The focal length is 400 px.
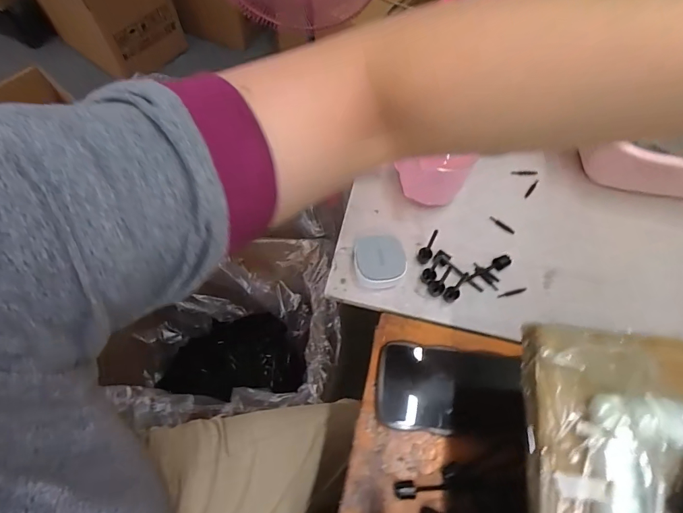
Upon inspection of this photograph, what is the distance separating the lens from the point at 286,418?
0.539m

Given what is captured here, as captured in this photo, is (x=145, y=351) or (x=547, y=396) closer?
(x=547, y=396)

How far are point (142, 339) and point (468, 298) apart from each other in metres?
0.746

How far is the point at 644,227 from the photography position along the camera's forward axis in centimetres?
48.2

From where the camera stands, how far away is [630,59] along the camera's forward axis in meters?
0.142

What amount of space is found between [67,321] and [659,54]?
0.231 m

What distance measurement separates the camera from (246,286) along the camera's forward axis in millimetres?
799

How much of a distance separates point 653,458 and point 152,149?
29.8 centimetres

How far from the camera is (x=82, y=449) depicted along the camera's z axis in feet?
0.625

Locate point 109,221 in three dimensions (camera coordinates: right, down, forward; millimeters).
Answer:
(-82, -13, 143)

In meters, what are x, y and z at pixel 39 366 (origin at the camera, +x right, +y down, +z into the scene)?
(-0.110, 0.040, 0.147)

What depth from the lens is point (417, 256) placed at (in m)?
0.456

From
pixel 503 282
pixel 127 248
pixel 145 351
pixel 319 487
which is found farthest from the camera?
pixel 145 351

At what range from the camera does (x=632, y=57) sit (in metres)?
0.141

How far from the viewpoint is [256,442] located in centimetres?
51.3

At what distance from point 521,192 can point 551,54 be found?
1.232 feet

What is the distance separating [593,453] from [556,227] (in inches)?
12.25

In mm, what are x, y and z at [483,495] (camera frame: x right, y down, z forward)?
(121, 202, 344)

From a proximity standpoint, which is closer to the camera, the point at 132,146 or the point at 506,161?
the point at 132,146

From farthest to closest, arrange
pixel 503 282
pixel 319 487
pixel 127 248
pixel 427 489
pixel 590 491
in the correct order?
1. pixel 319 487
2. pixel 503 282
3. pixel 427 489
4. pixel 590 491
5. pixel 127 248

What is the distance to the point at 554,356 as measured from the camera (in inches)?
10.34

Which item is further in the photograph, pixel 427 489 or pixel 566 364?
pixel 427 489

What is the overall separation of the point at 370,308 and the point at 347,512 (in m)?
0.188
